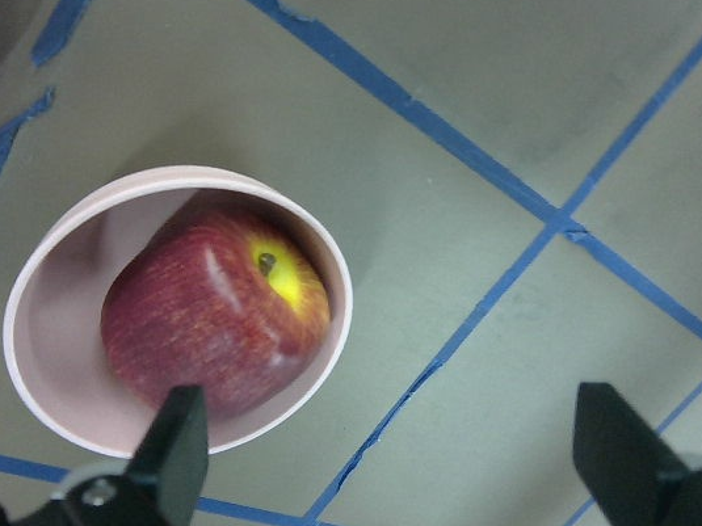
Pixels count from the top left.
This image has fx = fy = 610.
How far is pixel x=273, y=462 from where the picture was taken?
A) 345 mm
B) 164 mm
A
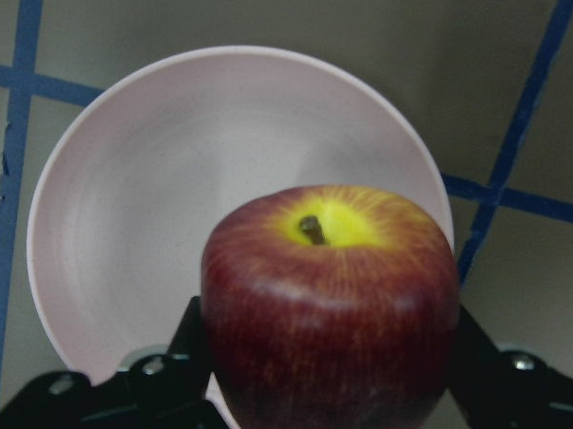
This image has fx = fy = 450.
How far is pixel x=74, y=105 from where the picture was taken?
A) 114 mm
B) 386 mm
C) 210 mm
D) 709 mm
C
